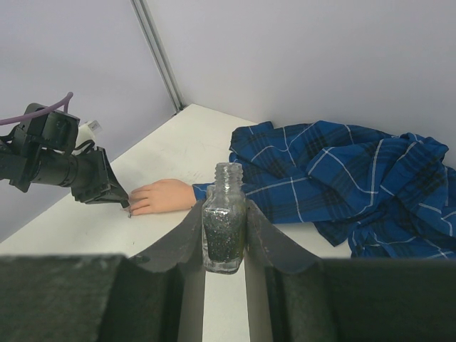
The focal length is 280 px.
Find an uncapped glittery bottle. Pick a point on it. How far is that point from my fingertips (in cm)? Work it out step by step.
Where the fingertips would meet: at (226, 207), depth ≈ 14.9 cm
Uncapped glittery bottle: at (224, 193), depth ≈ 11.5 cm
Forward = object depth − fingertip depth = 11.5 − 14.9 = -3.4 cm
Right of the fingertips ≈ -0.1 cm
Down from the fingertips ≈ -1.0 cm
Straight-line distance = √(forward² + right² + down²) = √((-3.4)² + (-0.1)² + (-1.0)²) = 3.5 cm
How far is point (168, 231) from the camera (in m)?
0.555
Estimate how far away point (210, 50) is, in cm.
67.8
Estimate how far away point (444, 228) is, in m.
0.364
